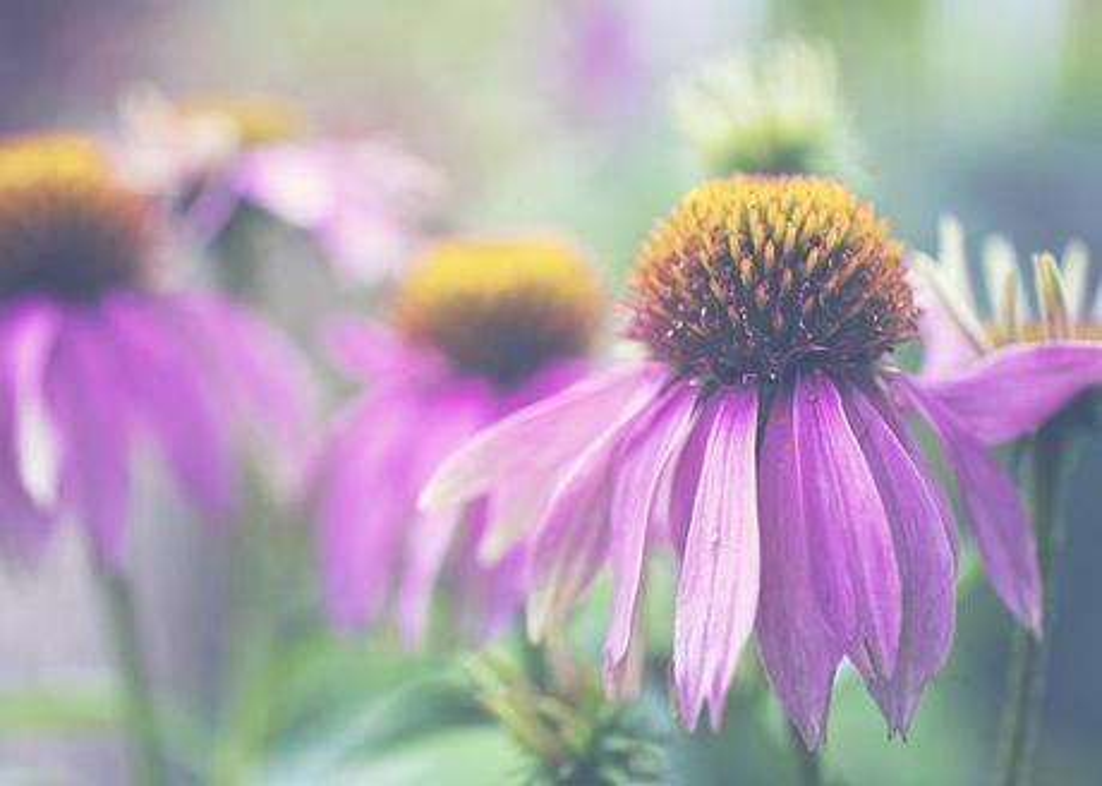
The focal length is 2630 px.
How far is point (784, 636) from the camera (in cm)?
28.2
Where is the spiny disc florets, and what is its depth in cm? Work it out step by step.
Location: (770, 281)
Endpoints: (633, 283), (906, 281)
Apparent span = sqrt((906 - 633)^2 + (283 - 281)^2) = 273 px
Actual span ≈ 3.3 cm
Depth = focal length * actual span / apparent span = 2630 * 3.3 / 273 = 31.8 cm
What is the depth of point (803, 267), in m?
0.312
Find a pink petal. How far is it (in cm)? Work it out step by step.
Location: (791, 585)
Endpoints: (779, 391), (808, 746)
Apparent span = sqrt((808 - 779)^2 + (746 - 391)^2) = 356 px
Actual span ≈ 3.8 cm
Depth = focal length * actual span / apparent span = 2630 * 3.8 / 356 = 28.1 cm
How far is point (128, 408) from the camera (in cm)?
40.8
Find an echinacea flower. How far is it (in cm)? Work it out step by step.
Location: (758, 463)
Endpoints: (648, 243), (897, 727)
Apparent span = sqrt((897 - 648)^2 + (727 - 243)^2) = 544 px
Actual span ≈ 6.3 cm
Depth = focal length * actual span / apparent span = 2630 * 6.3 / 544 = 30.5 cm
